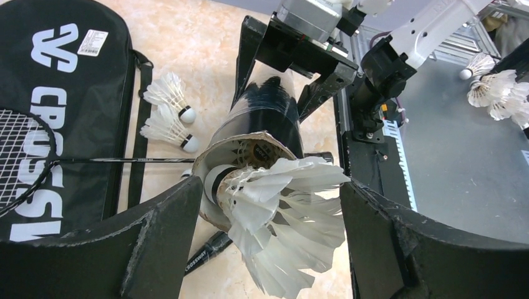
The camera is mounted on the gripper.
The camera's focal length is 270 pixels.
### Is the white feather shuttlecock at (164,129) leftward or rightward of the gripper?
left

### Which way should the end effector shift to line up with the thin black racket, left or right?
left

### how much further does the gripper need to advance to be level with the thin black racket
[cm]
16.1 cm

